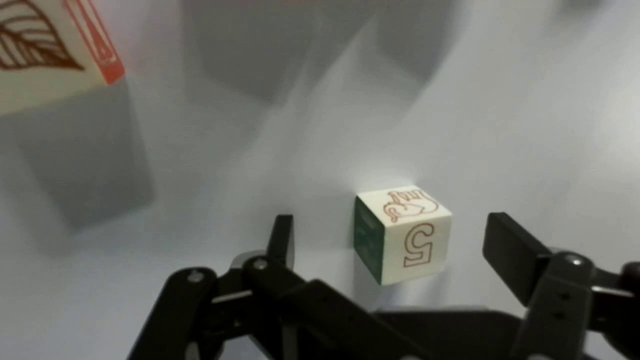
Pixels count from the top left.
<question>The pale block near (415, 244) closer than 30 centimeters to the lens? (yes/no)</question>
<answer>yes</answer>
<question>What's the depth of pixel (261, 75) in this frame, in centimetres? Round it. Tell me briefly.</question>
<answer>The camera depth at pixel (261, 75) is 14 centimeters.</answer>
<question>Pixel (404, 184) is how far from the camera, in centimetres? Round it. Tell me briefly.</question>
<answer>The range from the camera to pixel (404, 184) is 17 centimeters.</answer>
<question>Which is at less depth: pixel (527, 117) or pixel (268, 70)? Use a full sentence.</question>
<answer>Between pixel (527, 117) and pixel (268, 70), the one closer to the camera is pixel (268, 70).</answer>
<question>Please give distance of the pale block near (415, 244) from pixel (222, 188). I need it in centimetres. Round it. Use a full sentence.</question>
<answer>In the real scene, the pale block near (415, 244) and pixel (222, 188) are separated by 8 centimeters, point to point.</answer>
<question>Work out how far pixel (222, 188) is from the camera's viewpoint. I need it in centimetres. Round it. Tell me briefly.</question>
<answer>Along the camera's viewing axis, pixel (222, 188) is 15 centimeters out.</answer>
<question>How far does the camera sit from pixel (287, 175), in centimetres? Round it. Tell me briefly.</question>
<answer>The range from the camera to pixel (287, 175) is 15 centimeters.</answer>
